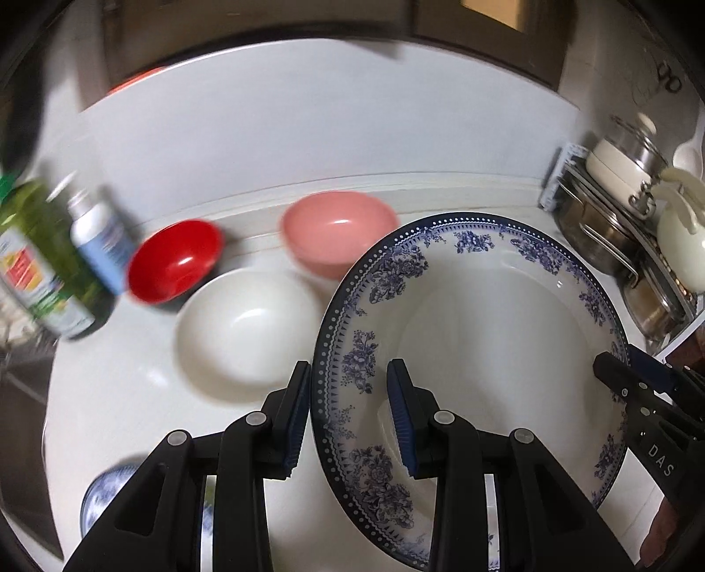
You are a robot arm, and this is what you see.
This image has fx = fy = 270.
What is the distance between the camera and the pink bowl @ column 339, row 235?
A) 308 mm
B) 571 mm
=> A) 308 mm
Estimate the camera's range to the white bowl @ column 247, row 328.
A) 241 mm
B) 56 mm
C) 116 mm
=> A) 241 mm
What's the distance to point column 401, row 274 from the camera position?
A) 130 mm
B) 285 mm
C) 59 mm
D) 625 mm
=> A) 130 mm
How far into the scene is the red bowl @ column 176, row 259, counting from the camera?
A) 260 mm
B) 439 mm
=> A) 260 mm
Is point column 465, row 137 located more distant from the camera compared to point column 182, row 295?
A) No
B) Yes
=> B) Yes
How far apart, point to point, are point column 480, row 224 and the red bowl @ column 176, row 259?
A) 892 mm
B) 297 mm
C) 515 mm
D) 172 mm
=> B) 297 mm
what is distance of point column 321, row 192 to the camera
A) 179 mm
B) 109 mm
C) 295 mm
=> C) 295 mm
